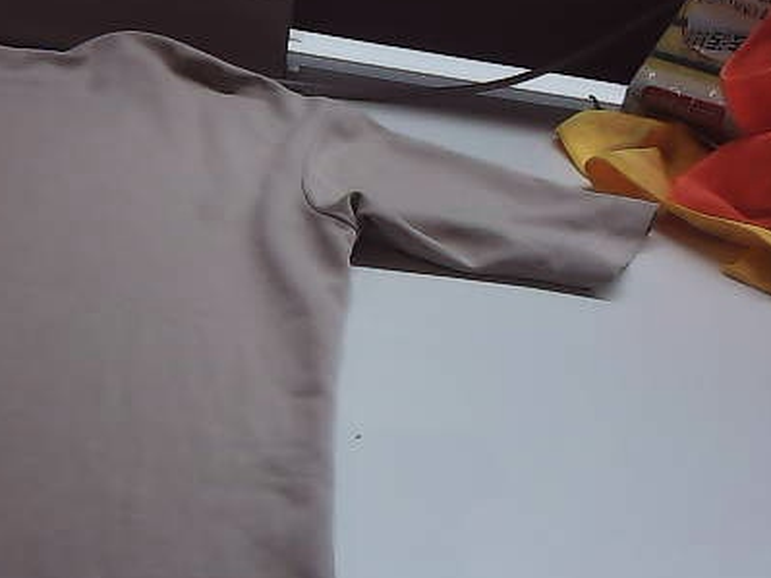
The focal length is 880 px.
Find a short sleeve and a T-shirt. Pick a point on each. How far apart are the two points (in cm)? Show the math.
Short sleeve: pixel (456, 211), depth ≈ 54.2 cm
T-shirt: pixel (41, 283), depth ≈ 39.5 cm
Offset in the image plane ≈ 21.1 cm
Depth offset = 54.2 - 39.5 = 14.7 cm
Total distance = √(offset in the image plane² + depth offset²) = √(21.1² + 14.7²) = 25.7 cm
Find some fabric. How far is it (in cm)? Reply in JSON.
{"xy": [628, 153], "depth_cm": 63.2}
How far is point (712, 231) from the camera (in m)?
0.576
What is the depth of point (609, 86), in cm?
79.0
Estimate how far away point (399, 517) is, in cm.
31.3
